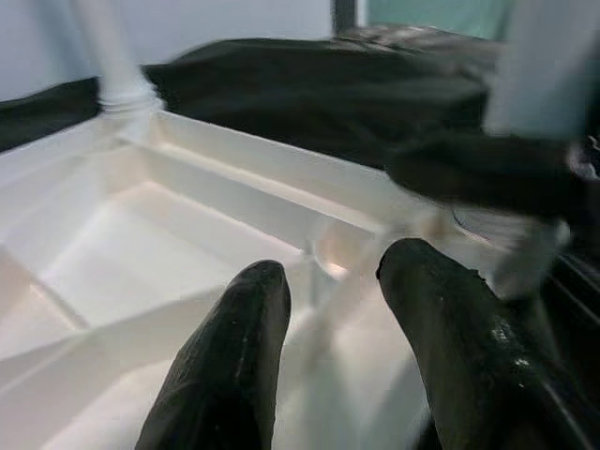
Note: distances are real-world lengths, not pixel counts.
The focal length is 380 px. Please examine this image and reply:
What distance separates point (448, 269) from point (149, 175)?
0.859 feet

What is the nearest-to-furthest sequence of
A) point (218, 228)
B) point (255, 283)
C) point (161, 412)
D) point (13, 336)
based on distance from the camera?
point (161, 412), point (255, 283), point (13, 336), point (218, 228)

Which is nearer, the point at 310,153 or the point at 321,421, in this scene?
the point at 321,421

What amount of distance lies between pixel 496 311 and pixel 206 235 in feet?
0.621

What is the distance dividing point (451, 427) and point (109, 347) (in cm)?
12.8

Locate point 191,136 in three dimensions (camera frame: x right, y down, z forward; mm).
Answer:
(-83, -70, 280)

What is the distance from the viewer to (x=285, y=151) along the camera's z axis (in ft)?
0.747

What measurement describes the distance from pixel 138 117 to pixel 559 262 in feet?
0.986

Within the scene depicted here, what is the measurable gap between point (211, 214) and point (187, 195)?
31mm

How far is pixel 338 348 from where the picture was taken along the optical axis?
5.86 inches

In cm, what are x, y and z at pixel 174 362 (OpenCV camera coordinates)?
(-2.1, 2.3, 6.3)

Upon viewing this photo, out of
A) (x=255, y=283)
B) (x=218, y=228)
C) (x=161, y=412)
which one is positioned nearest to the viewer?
(x=161, y=412)

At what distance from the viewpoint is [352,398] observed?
13.3 cm

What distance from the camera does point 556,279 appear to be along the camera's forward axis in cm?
16.2

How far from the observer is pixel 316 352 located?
0.479 ft

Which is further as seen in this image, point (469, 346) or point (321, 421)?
point (321, 421)

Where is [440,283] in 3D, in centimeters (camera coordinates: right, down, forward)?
(2.7, 1.1, 7.3)

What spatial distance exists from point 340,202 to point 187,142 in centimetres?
14.0

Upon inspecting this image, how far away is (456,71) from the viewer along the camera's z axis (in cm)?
33.9

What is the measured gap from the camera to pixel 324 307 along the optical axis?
147 millimetres

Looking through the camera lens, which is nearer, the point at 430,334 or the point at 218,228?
the point at 430,334

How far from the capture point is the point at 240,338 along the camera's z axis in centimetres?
6.4

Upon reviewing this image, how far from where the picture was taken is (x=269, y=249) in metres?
0.215
